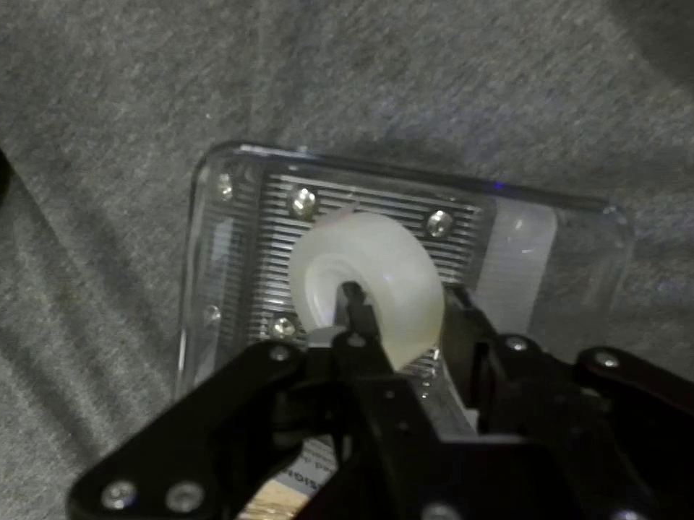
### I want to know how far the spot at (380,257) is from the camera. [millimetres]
Close to 165 millimetres.

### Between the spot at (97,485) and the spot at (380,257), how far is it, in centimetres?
It comes to 10.5 centimetres.

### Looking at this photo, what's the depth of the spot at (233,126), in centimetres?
18.7 centimetres or so.

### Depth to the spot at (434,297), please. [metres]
It's about 0.169 metres away.

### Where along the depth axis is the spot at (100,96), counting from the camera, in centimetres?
About 18.4 centimetres from the camera.

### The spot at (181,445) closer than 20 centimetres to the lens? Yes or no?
yes

